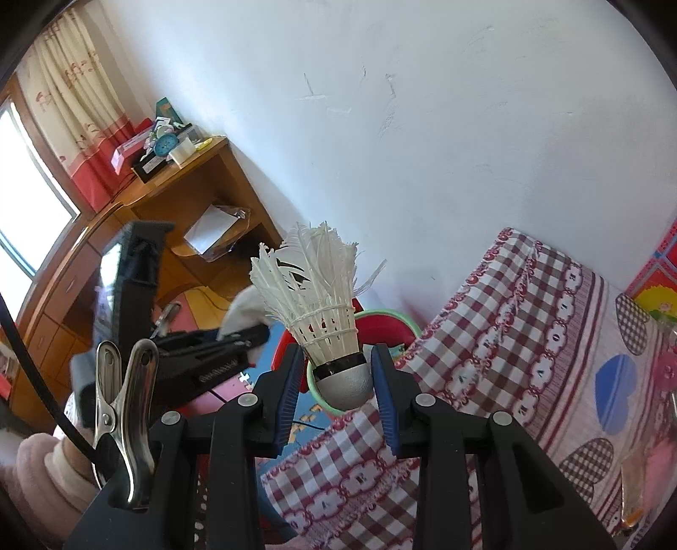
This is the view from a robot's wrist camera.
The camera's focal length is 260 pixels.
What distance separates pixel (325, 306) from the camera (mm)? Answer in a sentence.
From where the picture was taken, pixel (325, 306) is about 115mm away.
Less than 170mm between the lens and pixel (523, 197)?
No
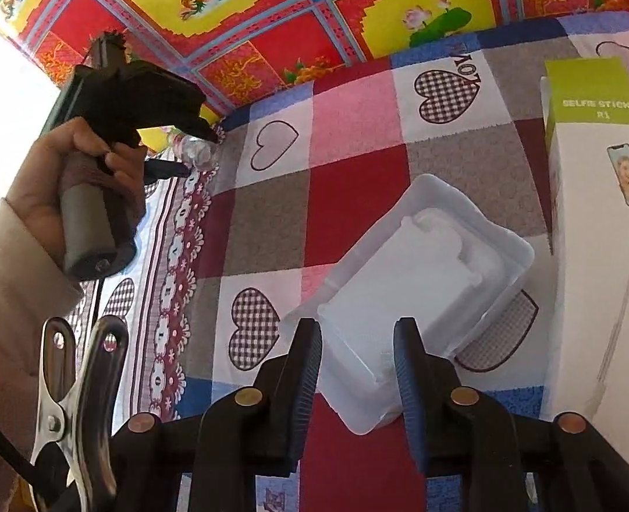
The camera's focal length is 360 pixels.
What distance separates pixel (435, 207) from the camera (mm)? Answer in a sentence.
From where the picture was taken, pixel (435, 207) is about 169mm away.
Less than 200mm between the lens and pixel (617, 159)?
Yes
